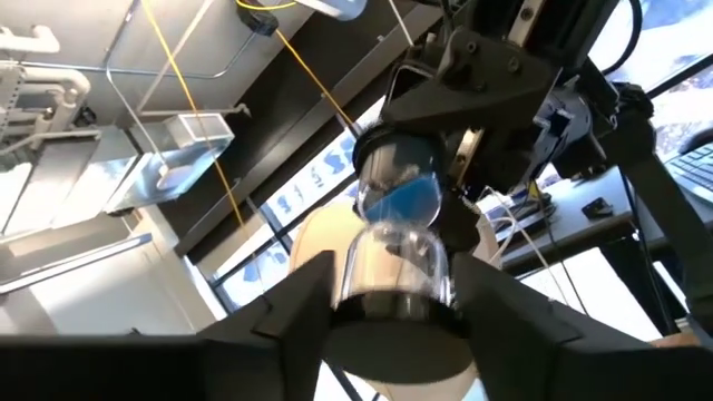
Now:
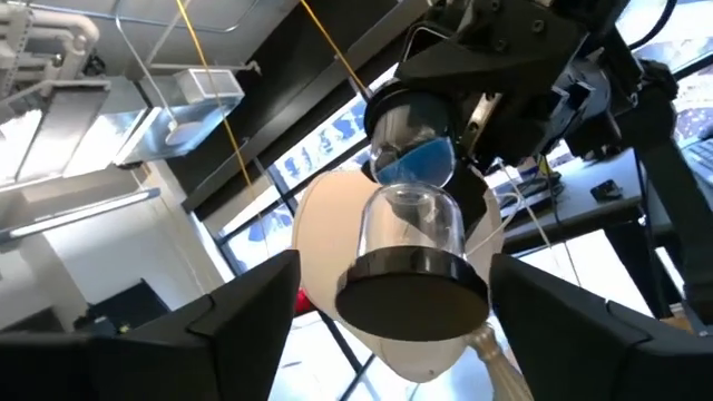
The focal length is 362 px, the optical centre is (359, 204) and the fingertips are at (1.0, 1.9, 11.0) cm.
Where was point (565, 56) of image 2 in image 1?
[541, 92]
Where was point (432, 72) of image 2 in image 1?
[415, 115]
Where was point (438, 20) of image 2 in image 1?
[419, 58]
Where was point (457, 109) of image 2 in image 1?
[441, 147]
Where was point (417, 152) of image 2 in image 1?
[402, 190]
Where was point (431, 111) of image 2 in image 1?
[416, 150]
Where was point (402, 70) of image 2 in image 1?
[386, 112]
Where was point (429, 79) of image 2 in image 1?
[412, 121]
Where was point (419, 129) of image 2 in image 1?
[404, 168]
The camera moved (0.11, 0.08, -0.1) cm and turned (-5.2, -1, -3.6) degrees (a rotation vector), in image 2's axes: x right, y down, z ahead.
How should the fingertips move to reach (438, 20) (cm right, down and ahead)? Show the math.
Same point in image 1: (419, 58)
Lens distortion: small
Corrected for the turn = (419, 58) rotated by (5.2, 1, 3.6) degrees = (439, 22)
Shift in y = 22 - 20 = 2 px, too small to triangulate
Depth by eye ~ 23.1 cm
Right of the camera = (x - centre x) * depth / focal length = (438 - 359) * 23.1 / 362 = 5.0 cm
Down from the camera = (y - centre y) * depth / focal length = (20 - 204) * 23.1 / 362 = -11.7 cm
Offset = (right, down, depth) - fingertips = (5.0, -11.7, 23.1) - (1.0, 1.9, 11.0) = (4.0, -13.6, 12.1) cm
Between the fingers? no
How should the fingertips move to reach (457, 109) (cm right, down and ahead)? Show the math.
Same point in image 1: (441, 147)
Lens distortion: small
Corrected for the turn = (441, 147) rotated by (5.2, 1, 3.6) degrees = (454, 118)
Shift in y = 118 - 109 = 9 px, too small to triangulate
Depth by eye ~ 16.2 cm
Right of the camera = (x - centre x) * depth / focal length = (457 - 359) * 16.2 / 362 = 4.4 cm
Down from the camera = (y - centre y) * depth / focal length = (109 - 204) * 16.2 / 362 = -4.3 cm
Offset = (right, down, depth) - fingertips = (4.4, -4.3, 16.2) - (1.0, 1.9, 11.0) = (3.4, -6.2, 5.2) cm
Between the fingers? no
